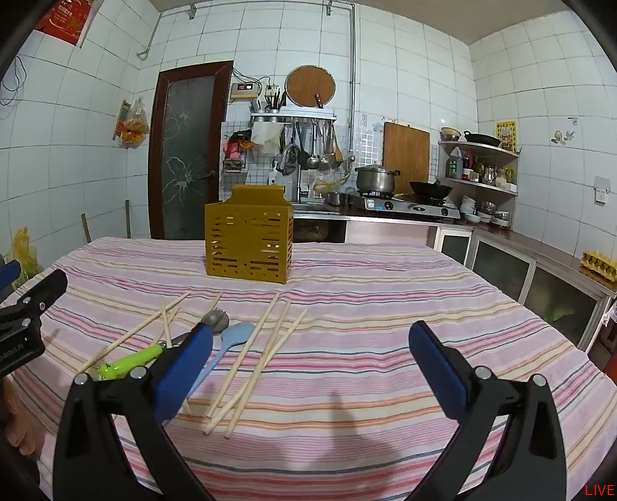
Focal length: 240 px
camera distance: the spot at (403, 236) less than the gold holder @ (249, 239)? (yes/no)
no
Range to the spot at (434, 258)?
Around 54.2 centimetres.
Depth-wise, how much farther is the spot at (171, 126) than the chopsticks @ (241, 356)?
Something like 122.1 centimetres.
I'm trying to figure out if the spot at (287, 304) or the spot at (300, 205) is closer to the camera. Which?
The spot at (287, 304) sits closer.
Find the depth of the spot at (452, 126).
The depth is 164.0 centimetres.
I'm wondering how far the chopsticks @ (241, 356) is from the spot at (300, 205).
It comes to 131.0 centimetres.
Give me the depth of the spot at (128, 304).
About 28.1 centimetres.
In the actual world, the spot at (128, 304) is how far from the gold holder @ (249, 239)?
It comes to 23.2 centimetres.
